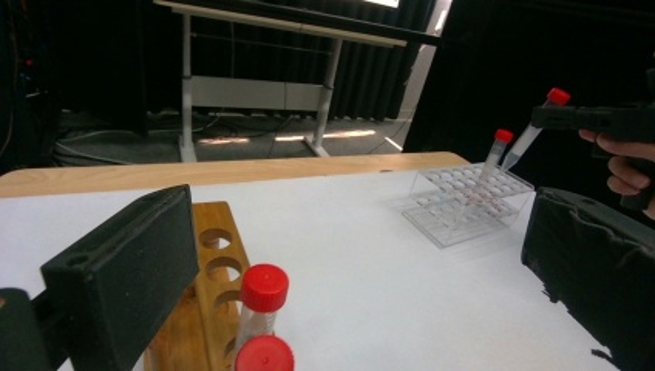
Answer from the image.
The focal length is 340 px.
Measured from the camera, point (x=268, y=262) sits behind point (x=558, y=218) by 0.3m.
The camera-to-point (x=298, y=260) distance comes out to 0.4m.
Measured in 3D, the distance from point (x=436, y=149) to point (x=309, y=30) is 0.8m.
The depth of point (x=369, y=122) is 2.7m.
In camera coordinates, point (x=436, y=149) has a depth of 1.7m.
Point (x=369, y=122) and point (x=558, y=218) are 2.7m apart.
